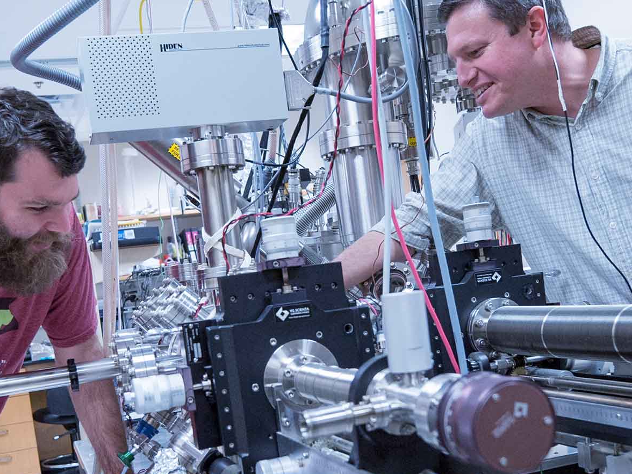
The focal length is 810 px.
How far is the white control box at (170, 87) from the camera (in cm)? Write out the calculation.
Edge pixels: (82, 91), (284, 80)
Actual size ≈ 30.7 cm
Apparent size = √((284 − 82)² + (91 − 80)²) = 202 px
Distance = focal length × actual size ÷ apparent size = 810 × 30.7 ÷ 202 = 123.1 cm
